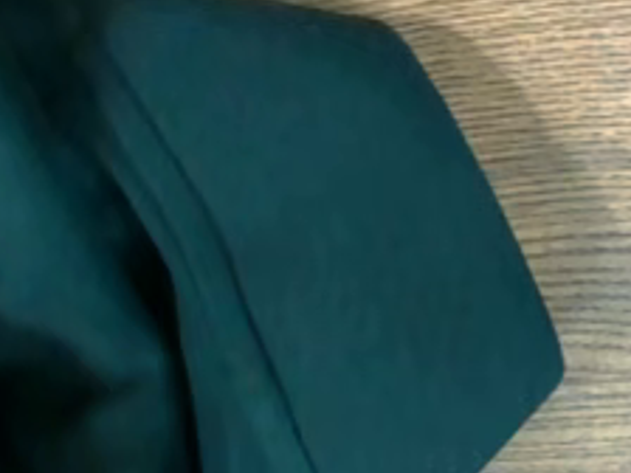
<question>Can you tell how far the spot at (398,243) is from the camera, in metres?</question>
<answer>About 0.21 m.</answer>
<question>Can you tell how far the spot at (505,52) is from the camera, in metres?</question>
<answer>About 0.21 m.</answer>
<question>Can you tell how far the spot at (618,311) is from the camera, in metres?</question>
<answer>About 0.22 m.</answer>
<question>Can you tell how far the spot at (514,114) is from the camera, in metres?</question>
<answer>About 0.21 m.</answer>
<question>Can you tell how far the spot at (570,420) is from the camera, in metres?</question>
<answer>About 0.22 m.</answer>
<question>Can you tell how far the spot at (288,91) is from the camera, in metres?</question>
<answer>About 0.20 m.</answer>
